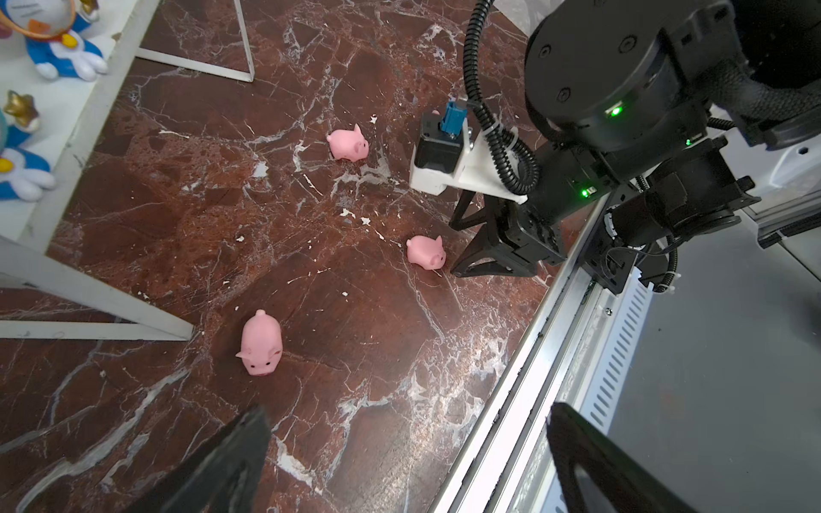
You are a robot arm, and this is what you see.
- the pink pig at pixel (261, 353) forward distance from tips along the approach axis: 11.8 cm
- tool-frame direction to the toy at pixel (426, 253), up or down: down
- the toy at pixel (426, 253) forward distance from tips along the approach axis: 22.2 cm
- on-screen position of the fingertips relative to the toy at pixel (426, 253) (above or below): below
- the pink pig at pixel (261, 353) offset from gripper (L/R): left by 12.0 cm
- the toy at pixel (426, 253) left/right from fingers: right by 2.2 cm
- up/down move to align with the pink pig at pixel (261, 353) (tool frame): down by 8.6 cm
